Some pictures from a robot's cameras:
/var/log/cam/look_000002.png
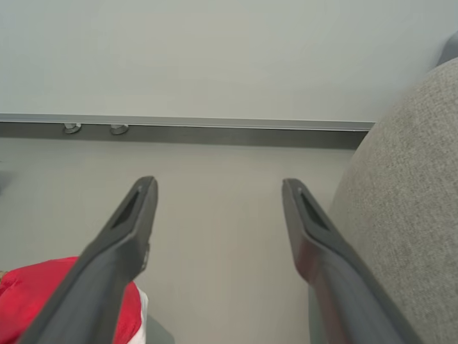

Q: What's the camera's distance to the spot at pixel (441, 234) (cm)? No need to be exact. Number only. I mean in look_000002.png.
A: 15
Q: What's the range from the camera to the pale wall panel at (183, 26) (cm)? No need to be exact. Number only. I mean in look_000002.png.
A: 43
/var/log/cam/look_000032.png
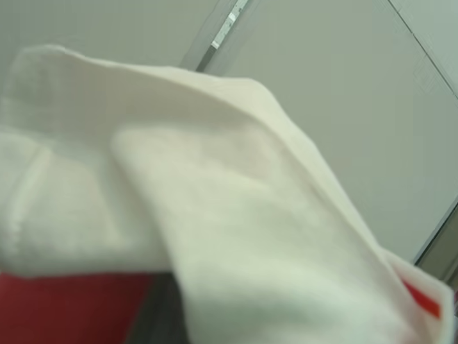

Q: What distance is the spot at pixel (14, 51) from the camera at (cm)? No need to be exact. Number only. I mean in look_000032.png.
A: 47
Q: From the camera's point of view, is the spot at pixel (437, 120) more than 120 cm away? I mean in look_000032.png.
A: No
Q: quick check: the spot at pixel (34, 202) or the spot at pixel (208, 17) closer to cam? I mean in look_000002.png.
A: spot at pixel (208, 17)
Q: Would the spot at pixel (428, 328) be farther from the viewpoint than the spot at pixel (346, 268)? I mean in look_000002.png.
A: Yes
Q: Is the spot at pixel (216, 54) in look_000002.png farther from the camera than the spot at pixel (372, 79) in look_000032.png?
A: No
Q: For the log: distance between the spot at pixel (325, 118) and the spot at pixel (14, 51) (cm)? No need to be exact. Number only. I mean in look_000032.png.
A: 65
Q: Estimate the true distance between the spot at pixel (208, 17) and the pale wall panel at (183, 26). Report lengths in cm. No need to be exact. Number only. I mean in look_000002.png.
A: 4
